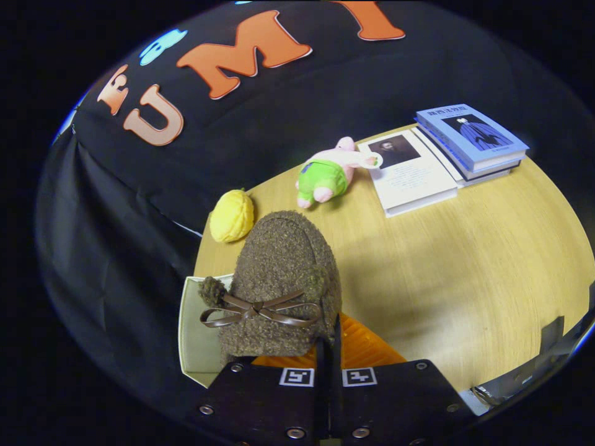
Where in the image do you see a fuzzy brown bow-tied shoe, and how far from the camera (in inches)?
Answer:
(x=284, y=279), 5 inches
